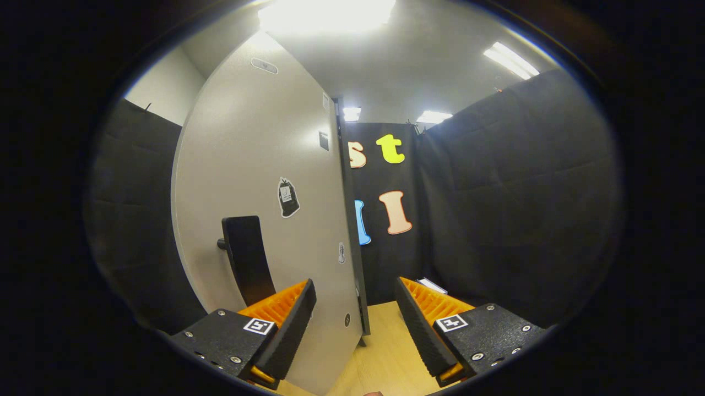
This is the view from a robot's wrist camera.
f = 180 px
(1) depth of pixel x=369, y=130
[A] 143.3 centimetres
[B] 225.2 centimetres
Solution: [A] 143.3 centimetres
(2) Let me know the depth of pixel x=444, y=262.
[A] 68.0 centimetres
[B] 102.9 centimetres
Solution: [B] 102.9 centimetres
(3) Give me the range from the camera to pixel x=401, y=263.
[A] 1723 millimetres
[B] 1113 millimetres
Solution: [B] 1113 millimetres
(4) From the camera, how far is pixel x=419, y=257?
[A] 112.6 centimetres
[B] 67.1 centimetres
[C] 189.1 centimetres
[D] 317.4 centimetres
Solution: [A] 112.6 centimetres
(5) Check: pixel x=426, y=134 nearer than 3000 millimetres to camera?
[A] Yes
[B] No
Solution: [A] Yes
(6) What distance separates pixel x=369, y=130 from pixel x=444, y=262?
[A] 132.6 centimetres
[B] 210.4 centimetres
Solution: [A] 132.6 centimetres
